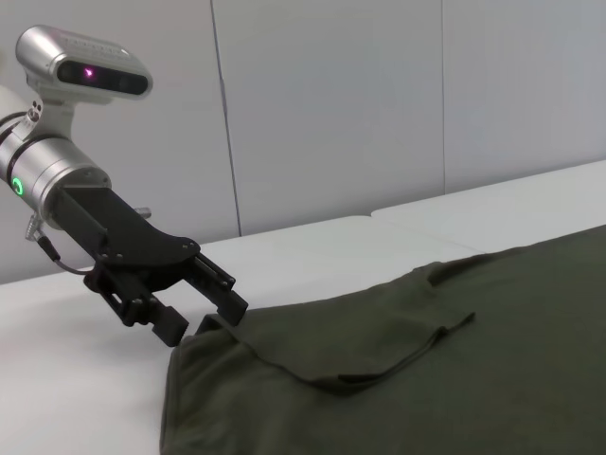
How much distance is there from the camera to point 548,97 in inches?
42.57

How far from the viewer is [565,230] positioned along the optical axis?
731 mm

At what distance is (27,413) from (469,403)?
0.313 m

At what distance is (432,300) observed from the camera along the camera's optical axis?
0.537 m

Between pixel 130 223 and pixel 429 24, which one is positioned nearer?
pixel 130 223

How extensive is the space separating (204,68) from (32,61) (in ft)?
1.216

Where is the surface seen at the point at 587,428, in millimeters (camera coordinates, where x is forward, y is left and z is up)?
(336, -162, -116)

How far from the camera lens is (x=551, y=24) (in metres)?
1.044

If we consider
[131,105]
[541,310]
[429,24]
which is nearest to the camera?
[541,310]

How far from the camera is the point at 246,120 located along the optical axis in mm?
850

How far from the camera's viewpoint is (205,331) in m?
0.510

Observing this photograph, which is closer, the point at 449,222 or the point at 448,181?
the point at 449,222

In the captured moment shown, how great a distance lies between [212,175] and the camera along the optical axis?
2.773ft

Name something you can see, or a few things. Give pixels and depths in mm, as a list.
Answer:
- shirt (426, 360): 429 mm

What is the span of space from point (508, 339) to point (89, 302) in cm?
44.0

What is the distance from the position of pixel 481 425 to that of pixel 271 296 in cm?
30.3

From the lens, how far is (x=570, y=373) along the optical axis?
1.301ft

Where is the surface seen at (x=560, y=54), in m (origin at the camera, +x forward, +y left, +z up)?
(1.068, -0.463, 0.321)
